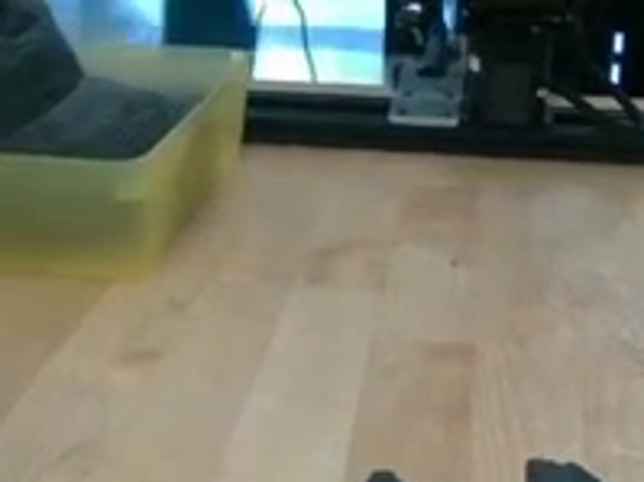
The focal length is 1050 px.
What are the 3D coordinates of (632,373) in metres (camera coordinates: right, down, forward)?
(0.142, 0.061, 0.468)

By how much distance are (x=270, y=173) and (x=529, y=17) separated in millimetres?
203

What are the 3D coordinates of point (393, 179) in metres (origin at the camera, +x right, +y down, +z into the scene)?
(0.049, -0.040, 0.706)

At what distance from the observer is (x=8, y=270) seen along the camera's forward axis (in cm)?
54.9

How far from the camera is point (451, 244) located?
1.973 feet

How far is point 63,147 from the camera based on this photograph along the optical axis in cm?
55.1

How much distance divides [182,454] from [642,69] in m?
0.844

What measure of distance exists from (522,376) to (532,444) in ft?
0.177

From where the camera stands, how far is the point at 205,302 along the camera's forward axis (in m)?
0.533

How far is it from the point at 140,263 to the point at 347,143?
26.0 cm

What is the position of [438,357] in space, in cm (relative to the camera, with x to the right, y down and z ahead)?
(5.4, 5.4, 48.0)

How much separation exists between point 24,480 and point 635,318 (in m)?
0.302

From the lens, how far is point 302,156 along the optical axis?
748 mm

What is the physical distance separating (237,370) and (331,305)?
0.077 metres

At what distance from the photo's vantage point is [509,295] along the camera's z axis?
54.3cm

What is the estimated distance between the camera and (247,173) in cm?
71.0

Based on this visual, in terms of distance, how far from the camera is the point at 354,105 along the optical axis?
2.639 ft

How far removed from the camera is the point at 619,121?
754mm
